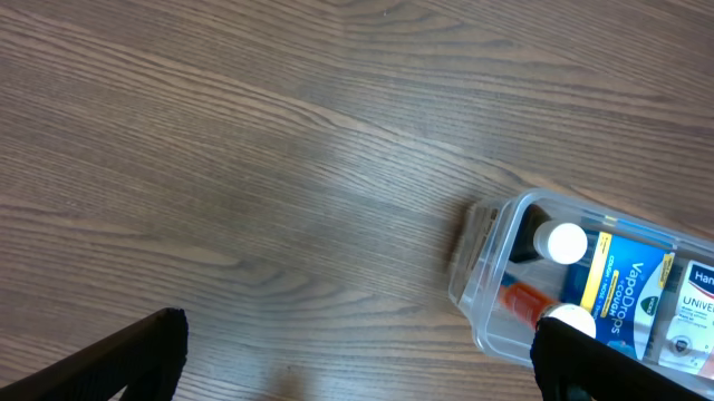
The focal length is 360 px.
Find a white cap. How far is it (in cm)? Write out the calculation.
Location: (559, 238)
Edges: (558, 262), (563, 223)
Size in pixels = √((563 − 558)² + (262 − 223)²) = 39 px
Physical size ≈ 2.8 cm
Distance = focal length × physical size / size in pixels = 360 × 2.8 / 39 = 25.8 cm
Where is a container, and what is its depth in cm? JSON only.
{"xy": [482, 263], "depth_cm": 28.5}
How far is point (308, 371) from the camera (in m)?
0.358
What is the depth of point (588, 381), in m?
0.073
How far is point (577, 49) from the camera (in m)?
0.367
